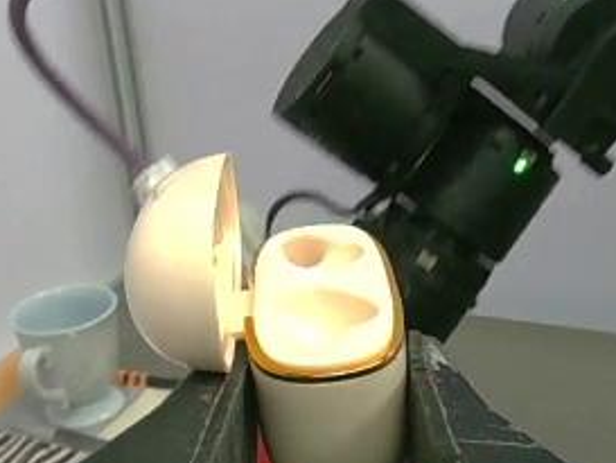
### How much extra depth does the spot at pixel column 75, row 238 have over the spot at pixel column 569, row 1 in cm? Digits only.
61.6

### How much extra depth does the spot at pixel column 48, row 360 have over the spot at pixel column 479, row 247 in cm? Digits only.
31.3

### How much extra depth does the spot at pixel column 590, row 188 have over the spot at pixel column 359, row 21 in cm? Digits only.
48.2

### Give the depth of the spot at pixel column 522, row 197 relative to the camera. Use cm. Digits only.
36.5

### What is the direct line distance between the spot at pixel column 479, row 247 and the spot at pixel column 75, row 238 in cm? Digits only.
68.2

